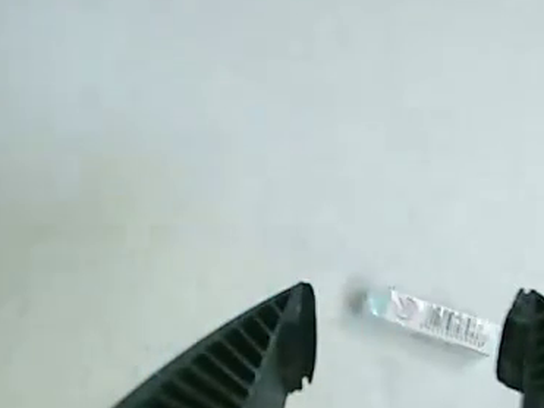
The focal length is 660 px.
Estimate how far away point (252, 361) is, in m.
0.107
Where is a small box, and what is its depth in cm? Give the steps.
Location: (433, 322)
Edges: (416, 335), (427, 302)
Size in the image = √((427 − 416)² + (335 − 302)²) = 35 px
Actual size ≈ 1.5 cm
Distance from the camera = focal length × actual size / size in the image = 660 × 1.5 / 35 = 28.3 cm
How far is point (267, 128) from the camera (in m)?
0.328
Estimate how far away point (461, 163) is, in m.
0.340
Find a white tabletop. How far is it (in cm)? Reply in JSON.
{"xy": [163, 69], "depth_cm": 33.1}
